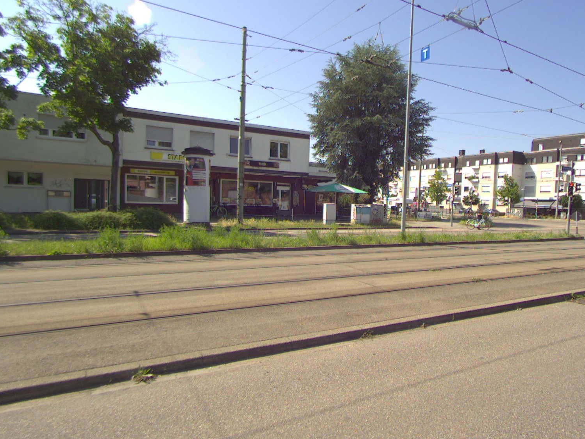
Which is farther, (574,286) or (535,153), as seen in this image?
(535,153)

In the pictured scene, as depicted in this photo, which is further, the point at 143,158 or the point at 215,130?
the point at 215,130

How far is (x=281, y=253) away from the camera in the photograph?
36.2ft

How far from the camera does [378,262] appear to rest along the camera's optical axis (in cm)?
974

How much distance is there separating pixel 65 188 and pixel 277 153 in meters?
14.8

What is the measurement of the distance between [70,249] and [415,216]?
30138 mm

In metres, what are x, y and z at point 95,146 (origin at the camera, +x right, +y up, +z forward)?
(-12.31, 4.42, 24.80)

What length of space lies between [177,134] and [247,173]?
6.61 metres

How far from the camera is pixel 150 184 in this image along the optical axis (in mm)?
33868

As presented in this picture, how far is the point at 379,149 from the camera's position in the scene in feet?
138

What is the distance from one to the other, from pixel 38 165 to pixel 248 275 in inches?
925

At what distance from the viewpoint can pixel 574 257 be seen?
11.8 metres

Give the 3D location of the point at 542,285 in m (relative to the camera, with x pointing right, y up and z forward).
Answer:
(4.92, -1.24, 7.35)

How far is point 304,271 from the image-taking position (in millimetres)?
8166

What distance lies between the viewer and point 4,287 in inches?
249

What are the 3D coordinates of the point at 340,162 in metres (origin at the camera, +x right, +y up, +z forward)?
(5.59, 6.36, 44.04)

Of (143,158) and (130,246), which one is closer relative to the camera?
(130,246)

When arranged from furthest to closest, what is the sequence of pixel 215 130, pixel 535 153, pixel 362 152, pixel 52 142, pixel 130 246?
pixel 535 153, pixel 362 152, pixel 215 130, pixel 52 142, pixel 130 246

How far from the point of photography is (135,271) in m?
7.98

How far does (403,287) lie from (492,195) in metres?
81.4

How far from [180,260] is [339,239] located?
5.72 meters

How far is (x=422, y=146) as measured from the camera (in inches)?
1591

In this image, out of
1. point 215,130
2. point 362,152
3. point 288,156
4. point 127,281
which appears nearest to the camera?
point 127,281
